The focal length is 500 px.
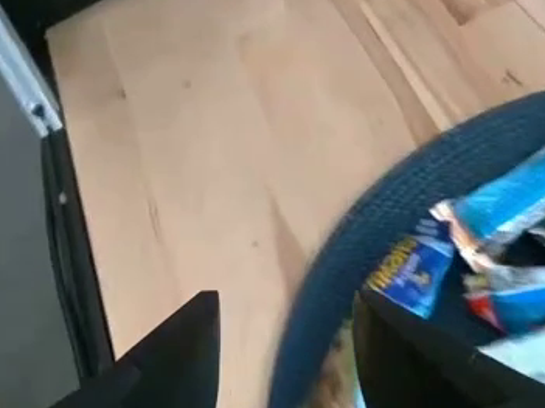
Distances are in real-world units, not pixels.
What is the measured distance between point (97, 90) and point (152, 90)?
4.9 cm

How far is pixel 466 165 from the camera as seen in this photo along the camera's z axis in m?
0.29

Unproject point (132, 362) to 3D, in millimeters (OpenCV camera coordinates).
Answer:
(-20, 23, 70)

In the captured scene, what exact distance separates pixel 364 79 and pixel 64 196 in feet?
0.72

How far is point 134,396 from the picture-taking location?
0.06m

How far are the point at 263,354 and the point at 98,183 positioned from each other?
167mm

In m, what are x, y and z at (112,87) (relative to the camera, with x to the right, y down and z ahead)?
(-0.121, -0.088, 0.378)

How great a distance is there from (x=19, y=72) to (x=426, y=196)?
11.70 inches

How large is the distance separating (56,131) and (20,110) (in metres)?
0.04

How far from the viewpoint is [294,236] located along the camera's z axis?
296 millimetres

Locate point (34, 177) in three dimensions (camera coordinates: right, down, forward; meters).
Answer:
(-0.176, -0.020, 0.362)

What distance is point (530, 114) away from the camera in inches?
11.37

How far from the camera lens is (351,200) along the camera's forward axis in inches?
11.67

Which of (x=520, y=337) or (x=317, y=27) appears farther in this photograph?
(x=317, y=27)

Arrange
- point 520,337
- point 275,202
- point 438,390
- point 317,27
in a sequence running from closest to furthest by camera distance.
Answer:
point 438,390
point 520,337
point 275,202
point 317,27

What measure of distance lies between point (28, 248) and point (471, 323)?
28.0cm

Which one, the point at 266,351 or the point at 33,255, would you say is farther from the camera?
the point at 33,255

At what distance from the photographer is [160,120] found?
354 mm

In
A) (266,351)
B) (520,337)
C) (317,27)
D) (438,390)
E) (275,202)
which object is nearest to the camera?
(438,390)

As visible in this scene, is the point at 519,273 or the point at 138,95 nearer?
the point at 519,273

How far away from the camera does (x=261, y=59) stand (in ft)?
1.16

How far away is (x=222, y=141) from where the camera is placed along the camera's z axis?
33.4cm

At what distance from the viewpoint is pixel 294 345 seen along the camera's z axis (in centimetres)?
26.7
